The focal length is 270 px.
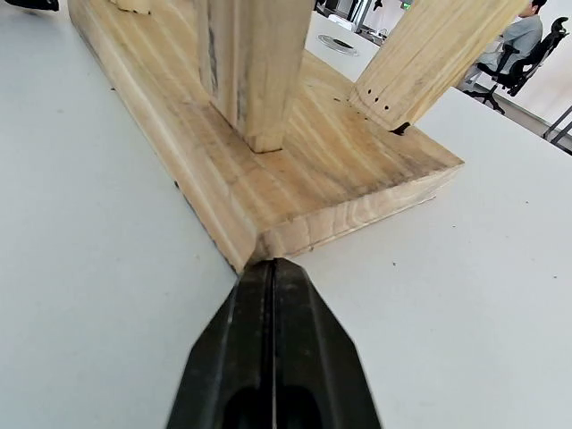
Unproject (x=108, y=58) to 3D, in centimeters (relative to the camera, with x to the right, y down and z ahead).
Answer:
(-10.1, -10.4, 15.8)

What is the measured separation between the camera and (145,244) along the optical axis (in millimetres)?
103

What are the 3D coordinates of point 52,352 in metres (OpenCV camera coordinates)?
(-0.064, 0.032, 0.075)

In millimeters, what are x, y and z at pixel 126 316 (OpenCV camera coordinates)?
(-48, 25, 85)

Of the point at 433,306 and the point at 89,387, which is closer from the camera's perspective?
the point at 89,387

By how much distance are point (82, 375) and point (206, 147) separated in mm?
79

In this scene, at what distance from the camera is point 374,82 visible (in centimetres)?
17.3

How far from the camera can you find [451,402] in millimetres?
92

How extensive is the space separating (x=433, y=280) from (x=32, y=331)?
0.152 metres

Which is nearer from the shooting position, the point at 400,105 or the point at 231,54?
the point at 231,54

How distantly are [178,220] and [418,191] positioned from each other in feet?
0.417

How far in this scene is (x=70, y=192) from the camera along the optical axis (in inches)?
4.29

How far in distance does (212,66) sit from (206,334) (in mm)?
96

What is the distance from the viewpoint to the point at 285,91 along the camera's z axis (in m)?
0.096

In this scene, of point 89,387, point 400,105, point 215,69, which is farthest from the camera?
point 400,105

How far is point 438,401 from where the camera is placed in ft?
0.299

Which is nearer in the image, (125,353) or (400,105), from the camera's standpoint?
(125,353)

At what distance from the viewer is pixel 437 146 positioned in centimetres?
17.4

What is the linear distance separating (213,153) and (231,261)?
41mm

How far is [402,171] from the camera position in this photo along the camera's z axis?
13.6 cm

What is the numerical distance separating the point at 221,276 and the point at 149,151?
8.2cm

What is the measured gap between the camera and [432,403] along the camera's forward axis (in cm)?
9.0

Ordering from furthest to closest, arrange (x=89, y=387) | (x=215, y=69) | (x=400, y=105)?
1. (x=400, y=105)
2. (x=215, y=69)
3. (x=89, y=387)
